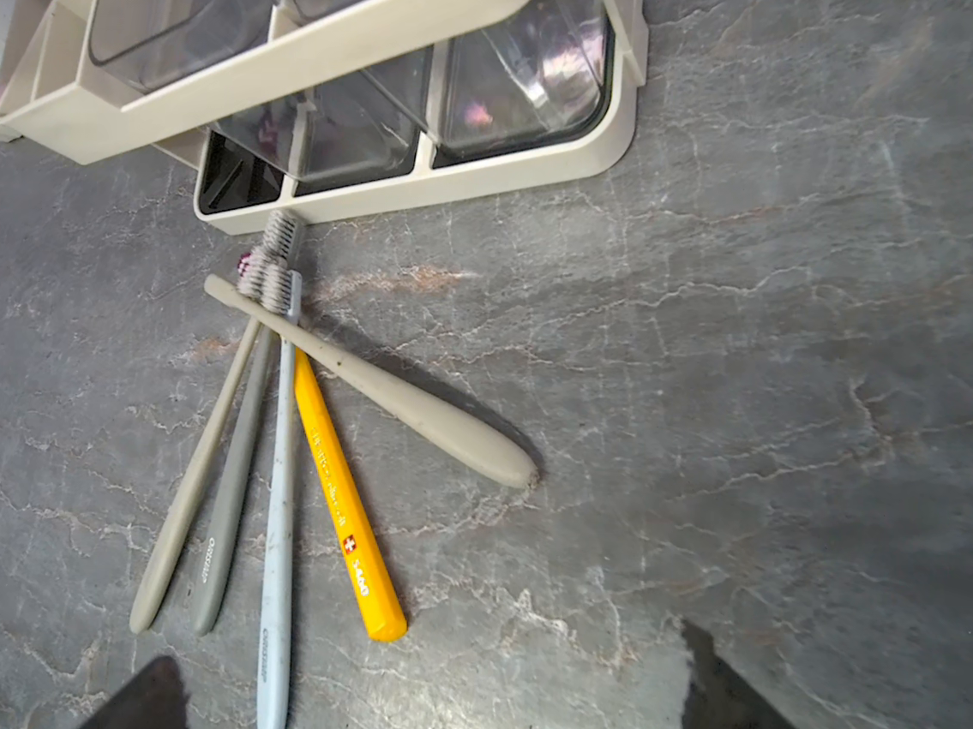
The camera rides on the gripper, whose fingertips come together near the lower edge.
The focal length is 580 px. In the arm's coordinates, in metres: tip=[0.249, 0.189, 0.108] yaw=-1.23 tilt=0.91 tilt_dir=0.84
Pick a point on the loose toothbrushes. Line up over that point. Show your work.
Loose toothbrushes: at (279, 507)
Spot straight below the gripper: (603, 635)
Offset right in the picture: about -0.128 m
Offset up in the picture: about 0.039 m
Picture right, in the arm's axes = (cos(yaw), sin(yaw)) = (cos(-1.23), sin(-1.23)) = (0.334, -0.942)
Picture up, in the arm's axes = (-sin(yaw), cos(yaw)) = (0.942, 0.334)
Move = offset right * picture right + offset up * picture up = -0.128 * (0.334, -0.942) + 0.039 * (0.942, 0.334) = (-0.006, 0.134) m
New position = tip + move = (0.249, 0.189) + (-0.006, 0.134) = (0.243, 0.323) m
Distance to move = sqrt((-0.006)^2 + 0.134^2) = 0.134 m
Lined up before the move (within 0.02 m)? 0.134 >= 0.02, so no
